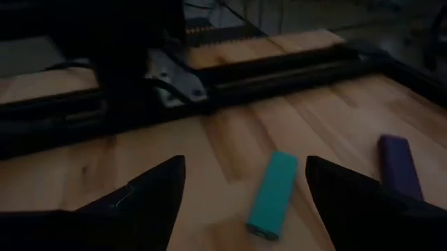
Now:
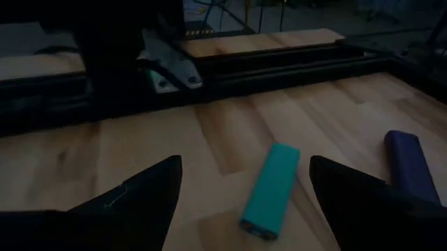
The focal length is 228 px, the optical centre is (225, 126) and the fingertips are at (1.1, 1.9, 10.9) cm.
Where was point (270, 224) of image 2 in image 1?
[272, 226]
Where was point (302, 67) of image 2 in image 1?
[300, 74]
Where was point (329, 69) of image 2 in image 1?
[326, 75]
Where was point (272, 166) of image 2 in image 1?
[272, 174]
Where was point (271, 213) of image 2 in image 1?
[272, 217]
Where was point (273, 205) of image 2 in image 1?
[274, 210]
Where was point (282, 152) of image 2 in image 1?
[282, 159]
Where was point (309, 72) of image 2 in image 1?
[306, 78]
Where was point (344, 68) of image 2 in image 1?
[340, 73]
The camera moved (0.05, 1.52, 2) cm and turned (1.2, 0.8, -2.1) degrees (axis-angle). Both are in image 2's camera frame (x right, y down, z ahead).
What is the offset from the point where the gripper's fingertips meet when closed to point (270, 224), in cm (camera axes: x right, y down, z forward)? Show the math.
Same point in image 1: (272, 226)
Lens distortion: small
Without the rotation = (272, 226) rotated by (-1.2, -0.8, 2.1) degrees = (265, 233)
Parallax in y = 233 - 224 = 9 px, too small to triangulate
Depth by eye ~ 14.0 cm
Right of the camera = (x - centre x) * depth / focal length = (270 - 225) * 14.0 / 228 = 2.8 cm
Down from the camera = (y - centre y) * depth / focal length = (224 - 126) * 14.0 / 228 = 6.0 cm
Offset = (right, down, depth) - fingertips = (2.8, 6.0, 14.0) - (1.1, 1.9, 10.9) = (1.7, 4.1, 3.1) cm
Between the fingers? no
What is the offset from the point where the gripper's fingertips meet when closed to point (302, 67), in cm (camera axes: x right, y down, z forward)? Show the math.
Same point in image 1: (300, 74)
Lens distortion: small
Without the rotation = (300, 74) rotated by (-1.2, -0.8, 2.1) degrees = (298, 82)
Parallax in y = 82 - 67 = 15 px
Pixels from centre = 82 - 126 = -44 px
Depth = (focal length * move down - pixels from centre * move ahead) / parallax = (228 * 1.52 - (-44) * 2) / 15 = (346.56 - (-88)) / 15 = 434.56 / 15 = 29.0 cm
Right of the camera = (x - centre x) * depth / focal length = (302 - 225) * 29.0 / 228 = 9.8 cm
Down from the camera = (y - centre y) * depth / focal length = (67 - 126) * 29.0 / 228 = -7.5 cm
Offset = (right, down, depth) - fingertips = (9.8, -7.5, 29.0) - (1.1, 1.9, 10.9) = (8.7, -9.4, 18.1) cm
Between the fingers? no
